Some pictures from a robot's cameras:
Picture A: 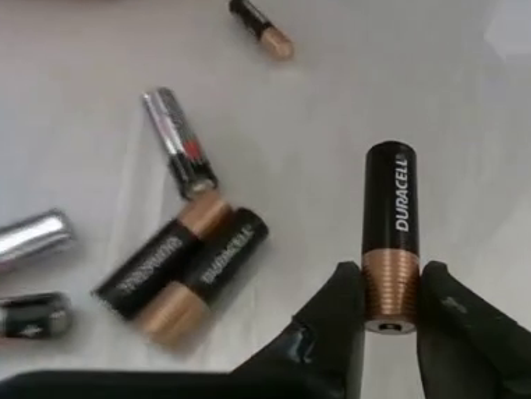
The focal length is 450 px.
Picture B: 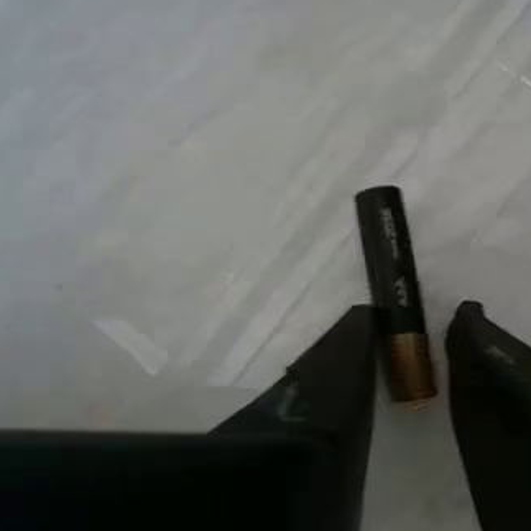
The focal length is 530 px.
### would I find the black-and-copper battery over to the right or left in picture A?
Right.

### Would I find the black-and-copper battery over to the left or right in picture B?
Right.

